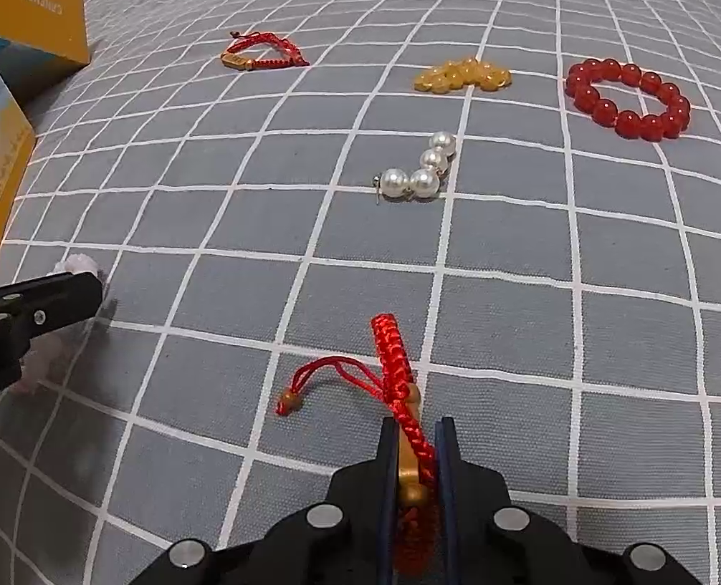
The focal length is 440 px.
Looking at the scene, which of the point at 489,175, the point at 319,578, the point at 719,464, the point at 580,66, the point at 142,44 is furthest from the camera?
the point at 142,44

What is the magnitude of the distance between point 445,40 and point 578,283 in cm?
19.8

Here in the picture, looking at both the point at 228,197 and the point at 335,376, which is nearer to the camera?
the point at 335,376

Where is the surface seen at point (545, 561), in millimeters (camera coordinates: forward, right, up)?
(59, 30, -45)

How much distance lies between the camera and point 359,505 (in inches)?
3.21

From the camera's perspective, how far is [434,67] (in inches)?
8.97

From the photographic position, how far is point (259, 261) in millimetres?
167

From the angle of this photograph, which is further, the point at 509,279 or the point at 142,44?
the point at 142,44

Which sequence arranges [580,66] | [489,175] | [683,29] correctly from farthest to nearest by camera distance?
[683,29]
[580,66]
[489,175]

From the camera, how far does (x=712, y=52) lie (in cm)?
23.3

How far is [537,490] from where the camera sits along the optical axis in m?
0.11

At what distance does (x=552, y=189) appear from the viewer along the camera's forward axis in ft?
0.54

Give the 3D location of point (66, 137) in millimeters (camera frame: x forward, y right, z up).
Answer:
(276, -235, 123)

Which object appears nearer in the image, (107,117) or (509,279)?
(509,279)

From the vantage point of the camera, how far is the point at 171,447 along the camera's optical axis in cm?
13.0

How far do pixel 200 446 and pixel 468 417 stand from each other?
85 mm

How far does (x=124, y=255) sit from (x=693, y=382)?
0.24 meters

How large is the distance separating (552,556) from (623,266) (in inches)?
4.59

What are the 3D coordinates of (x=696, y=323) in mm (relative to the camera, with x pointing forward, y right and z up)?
(123, 119, -9)

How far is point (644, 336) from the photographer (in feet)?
0.41

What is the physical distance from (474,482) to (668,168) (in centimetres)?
17.2

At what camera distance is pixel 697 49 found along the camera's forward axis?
23.5 centimetres

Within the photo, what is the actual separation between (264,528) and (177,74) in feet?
1.04
